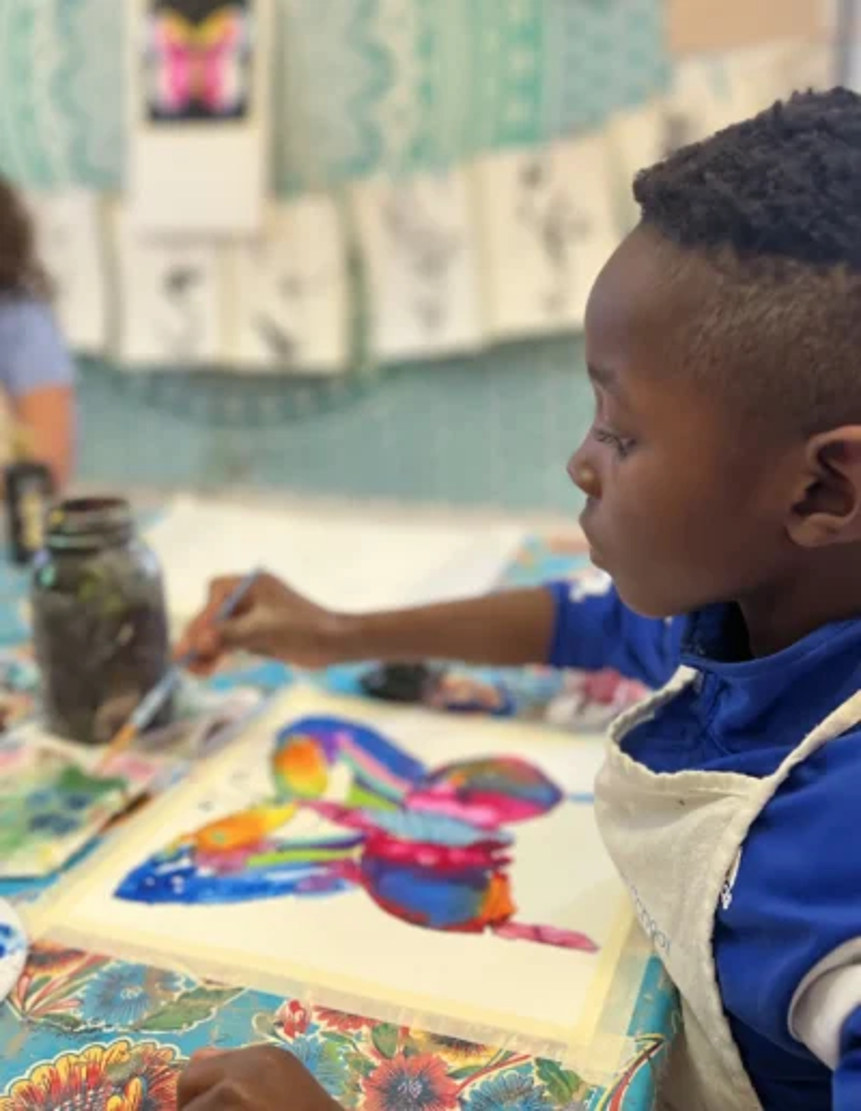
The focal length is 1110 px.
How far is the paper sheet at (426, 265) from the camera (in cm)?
163.0
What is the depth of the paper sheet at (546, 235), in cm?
155.7
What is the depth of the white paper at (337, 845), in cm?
62.9
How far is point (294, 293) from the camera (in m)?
1.71
